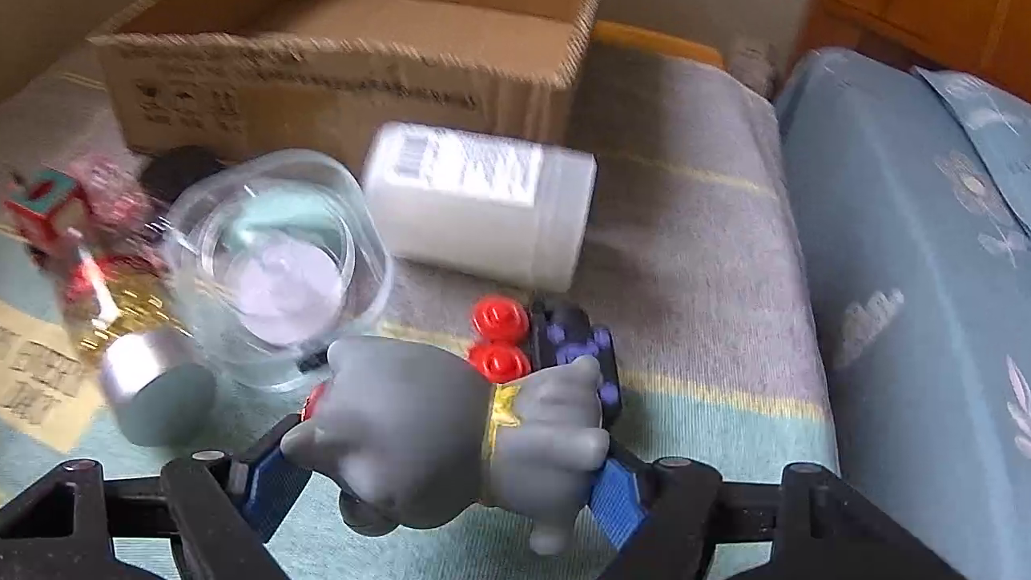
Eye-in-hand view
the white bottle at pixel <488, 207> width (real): 2.1in
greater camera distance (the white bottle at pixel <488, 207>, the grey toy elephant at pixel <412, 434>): The white bottle
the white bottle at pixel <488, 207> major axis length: 3.2in
